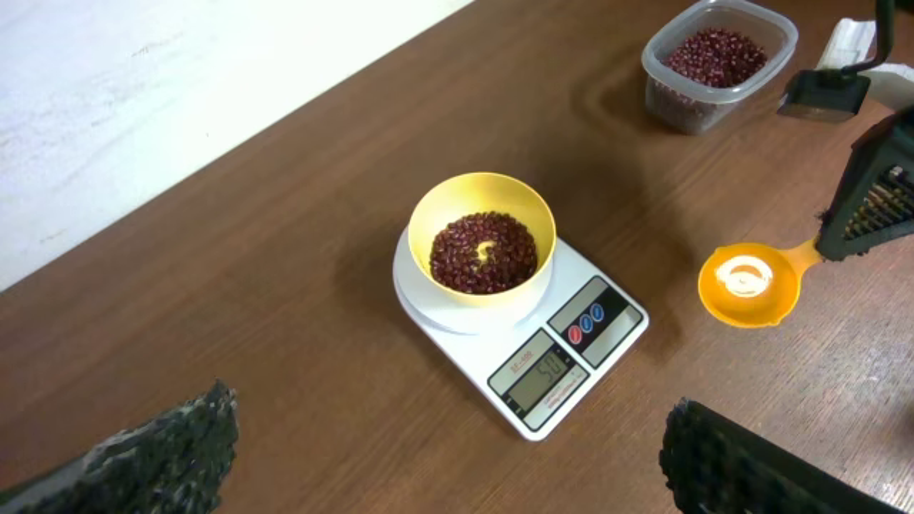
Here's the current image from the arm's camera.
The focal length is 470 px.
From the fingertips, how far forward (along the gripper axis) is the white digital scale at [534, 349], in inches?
9.7 in
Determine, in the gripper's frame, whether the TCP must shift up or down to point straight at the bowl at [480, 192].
down
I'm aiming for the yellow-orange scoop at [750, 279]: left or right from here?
right
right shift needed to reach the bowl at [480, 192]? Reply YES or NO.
YES
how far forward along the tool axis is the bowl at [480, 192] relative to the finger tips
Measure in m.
0.330 m
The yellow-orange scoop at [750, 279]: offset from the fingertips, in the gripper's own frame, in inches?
right 8.7 in; down 3.8 in; forward 9.3 in
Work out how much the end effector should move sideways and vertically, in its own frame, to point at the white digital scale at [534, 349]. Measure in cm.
right 6.4 cm; down 16.8 cm
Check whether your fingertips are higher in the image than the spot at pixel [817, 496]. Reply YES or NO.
YES
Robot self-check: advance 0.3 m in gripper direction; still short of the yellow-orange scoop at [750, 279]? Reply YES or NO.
NO
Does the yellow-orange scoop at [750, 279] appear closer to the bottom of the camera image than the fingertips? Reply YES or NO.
NO
